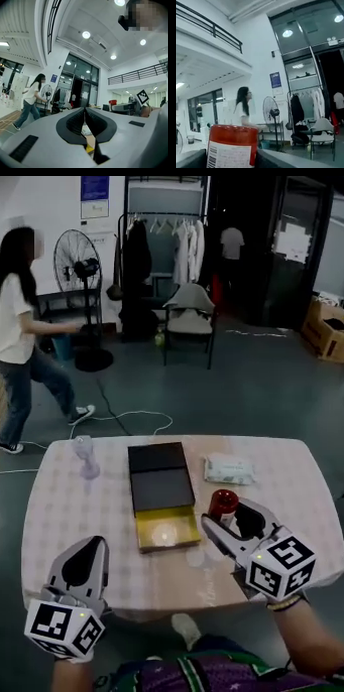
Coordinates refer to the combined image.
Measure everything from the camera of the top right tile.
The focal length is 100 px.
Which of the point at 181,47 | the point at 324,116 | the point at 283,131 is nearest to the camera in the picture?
the point at 181,47

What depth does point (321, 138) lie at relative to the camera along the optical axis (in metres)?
2.068

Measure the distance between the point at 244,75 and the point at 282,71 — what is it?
1.344 m

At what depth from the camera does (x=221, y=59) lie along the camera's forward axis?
2.278 meters

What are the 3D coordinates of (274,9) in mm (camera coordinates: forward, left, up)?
(3730, -679, 2888)

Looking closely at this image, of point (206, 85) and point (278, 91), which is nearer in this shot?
point (278, 91)

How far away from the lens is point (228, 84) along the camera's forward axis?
4.004 metres

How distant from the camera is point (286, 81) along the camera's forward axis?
3.199m

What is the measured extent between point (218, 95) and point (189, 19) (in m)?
3.510

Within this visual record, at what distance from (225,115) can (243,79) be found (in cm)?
148.7

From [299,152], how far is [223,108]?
2.734 metres

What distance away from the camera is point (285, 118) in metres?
3.006

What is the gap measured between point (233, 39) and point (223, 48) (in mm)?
1573

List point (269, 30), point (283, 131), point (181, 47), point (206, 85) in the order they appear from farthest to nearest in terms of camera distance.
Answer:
point (206, 85) > point (269, 30) > point (283, 131) > point (181, 47)

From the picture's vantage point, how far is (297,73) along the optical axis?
11.322ft

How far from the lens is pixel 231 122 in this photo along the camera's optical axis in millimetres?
3161

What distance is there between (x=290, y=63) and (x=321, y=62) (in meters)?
0.983

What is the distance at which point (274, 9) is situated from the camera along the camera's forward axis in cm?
375.8

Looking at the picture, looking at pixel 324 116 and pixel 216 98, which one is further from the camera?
pixel 216 98

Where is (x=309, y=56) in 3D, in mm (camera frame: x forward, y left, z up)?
(3353, -1605, 902)

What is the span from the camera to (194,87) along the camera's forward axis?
450.7 cm

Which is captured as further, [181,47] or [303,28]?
[303,28]

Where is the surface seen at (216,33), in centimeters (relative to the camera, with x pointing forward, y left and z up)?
(273.2, 120.4, 154.4)
